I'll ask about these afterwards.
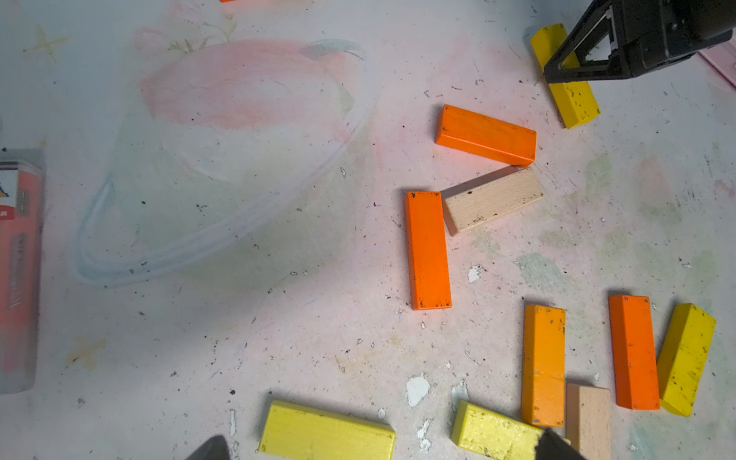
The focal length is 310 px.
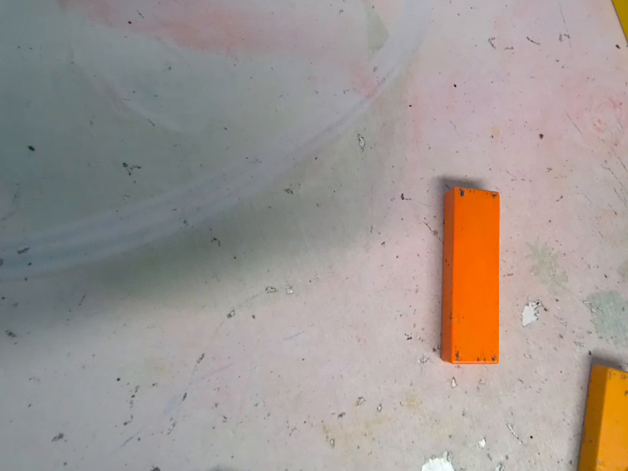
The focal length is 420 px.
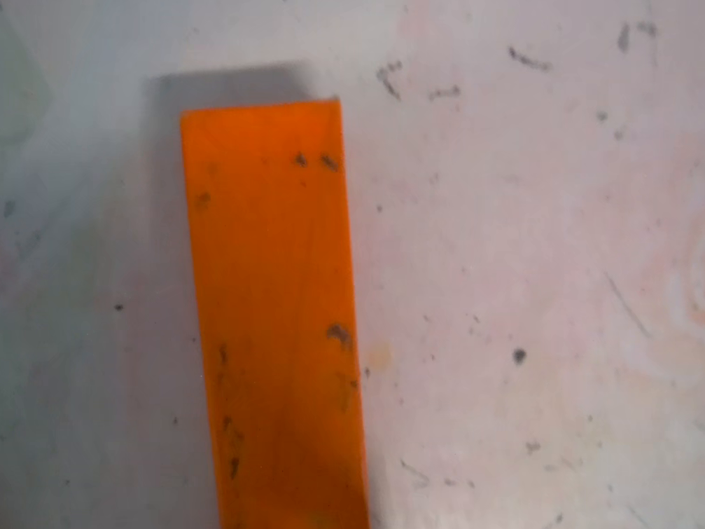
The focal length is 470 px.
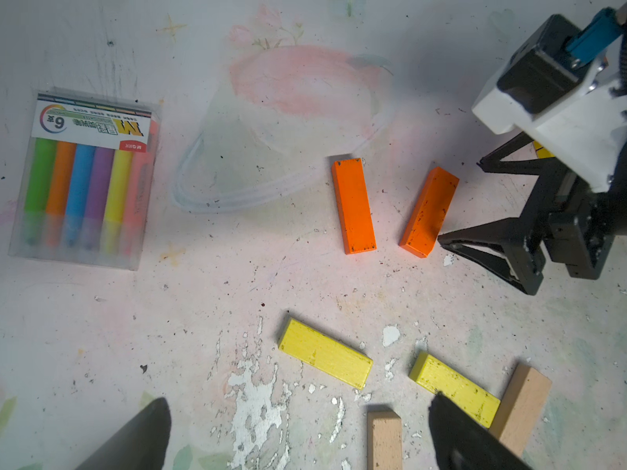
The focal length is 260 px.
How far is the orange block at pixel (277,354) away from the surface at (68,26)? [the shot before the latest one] 0.069 m
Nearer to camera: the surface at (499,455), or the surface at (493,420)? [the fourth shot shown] the surface at (499,455)
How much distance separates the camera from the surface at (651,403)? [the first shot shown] 0.237 m
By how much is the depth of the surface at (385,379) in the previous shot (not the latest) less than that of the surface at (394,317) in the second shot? 0.120 m
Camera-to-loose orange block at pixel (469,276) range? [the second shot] 0.212 m
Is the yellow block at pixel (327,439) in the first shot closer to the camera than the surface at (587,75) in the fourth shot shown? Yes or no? no
